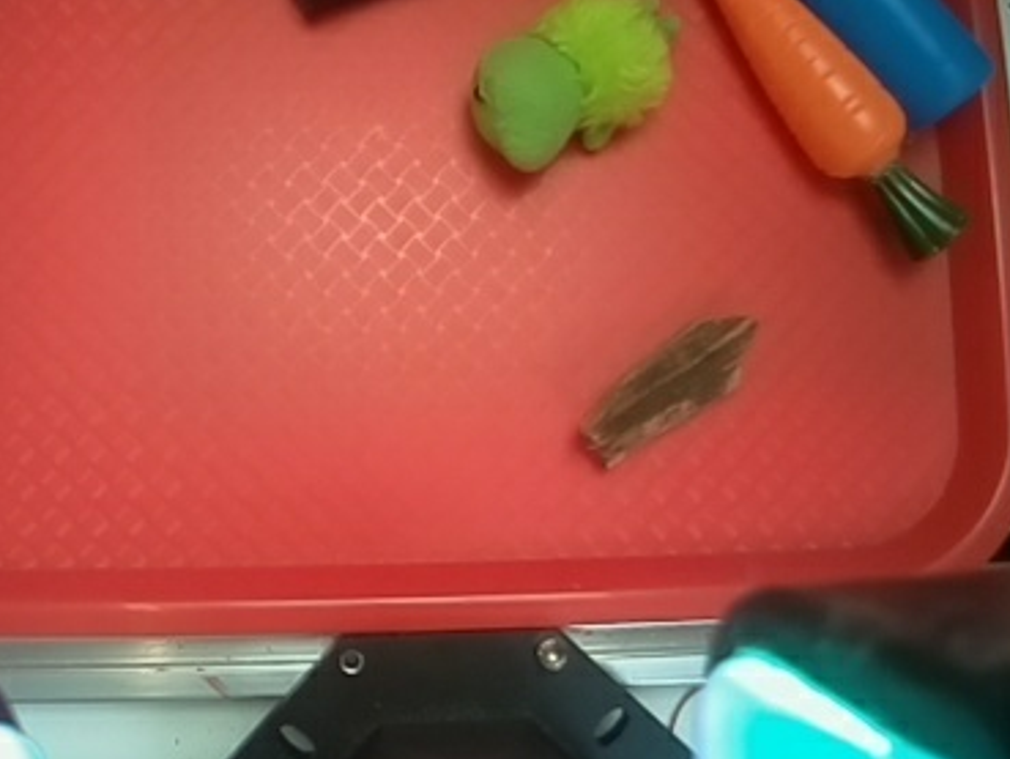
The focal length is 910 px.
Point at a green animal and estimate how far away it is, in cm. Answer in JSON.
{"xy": [570, 80], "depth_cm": 27.6}
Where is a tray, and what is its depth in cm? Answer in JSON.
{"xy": [102, 365], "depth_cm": 29.3}
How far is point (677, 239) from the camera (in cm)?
29.8
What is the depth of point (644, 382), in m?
0.289
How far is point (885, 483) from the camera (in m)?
0.295
